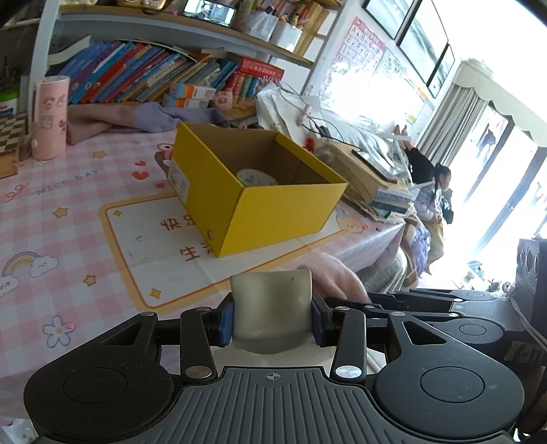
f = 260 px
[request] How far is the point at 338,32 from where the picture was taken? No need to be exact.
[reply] Around 29 in.
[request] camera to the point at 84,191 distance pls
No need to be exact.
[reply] Around 13 in.
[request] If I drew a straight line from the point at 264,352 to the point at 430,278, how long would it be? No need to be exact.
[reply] Around 101 in.
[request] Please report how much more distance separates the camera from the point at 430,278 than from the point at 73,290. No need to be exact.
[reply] Around 76 in.
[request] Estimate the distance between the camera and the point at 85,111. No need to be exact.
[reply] Around 17 in.
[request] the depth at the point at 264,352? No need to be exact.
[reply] Around 5 in.
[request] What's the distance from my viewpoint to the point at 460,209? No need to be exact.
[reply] Around 122 in.
